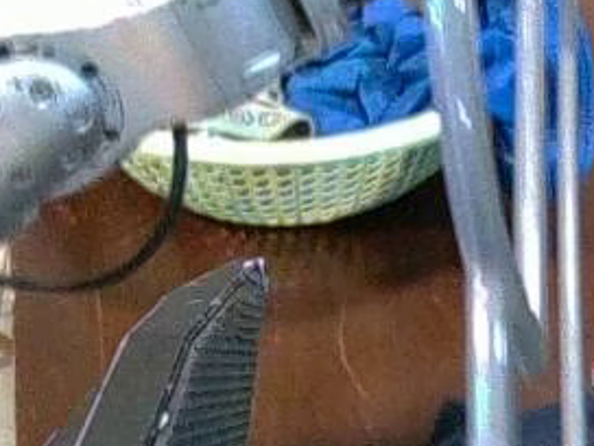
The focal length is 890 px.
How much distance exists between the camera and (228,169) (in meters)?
0.425

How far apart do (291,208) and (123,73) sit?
0.750 feet

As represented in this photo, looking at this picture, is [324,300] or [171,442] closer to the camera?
[171,442]

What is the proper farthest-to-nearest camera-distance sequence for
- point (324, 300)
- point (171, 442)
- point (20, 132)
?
point (324, 300) → point (20, 132) → point (171, 442)

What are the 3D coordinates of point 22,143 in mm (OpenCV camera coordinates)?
(-67, -20, 235)

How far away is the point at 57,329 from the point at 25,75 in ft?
0.785

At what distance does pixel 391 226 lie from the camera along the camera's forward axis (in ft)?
1.540

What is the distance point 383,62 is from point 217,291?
0.422 meters

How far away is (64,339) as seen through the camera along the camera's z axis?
441 mm

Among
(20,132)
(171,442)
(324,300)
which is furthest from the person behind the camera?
(324,300)

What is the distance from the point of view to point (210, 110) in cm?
24.2

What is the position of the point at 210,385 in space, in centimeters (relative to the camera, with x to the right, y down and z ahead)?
(-0.8, 1.6, 9.1)

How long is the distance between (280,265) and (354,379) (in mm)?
78

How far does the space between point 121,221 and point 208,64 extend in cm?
28.1

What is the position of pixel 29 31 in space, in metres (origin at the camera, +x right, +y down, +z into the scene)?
(-0.063, -0.046, 0.224)

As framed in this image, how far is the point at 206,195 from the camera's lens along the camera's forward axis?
0.458 meters

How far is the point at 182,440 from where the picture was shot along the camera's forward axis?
0.082 meters

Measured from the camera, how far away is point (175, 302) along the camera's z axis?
0.100 meters

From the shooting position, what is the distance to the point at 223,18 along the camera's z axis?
0.225 meters

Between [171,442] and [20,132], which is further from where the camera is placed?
[20,132]

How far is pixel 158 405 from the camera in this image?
8.3 centimetres

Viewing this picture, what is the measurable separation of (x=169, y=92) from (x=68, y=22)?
29 millimetres
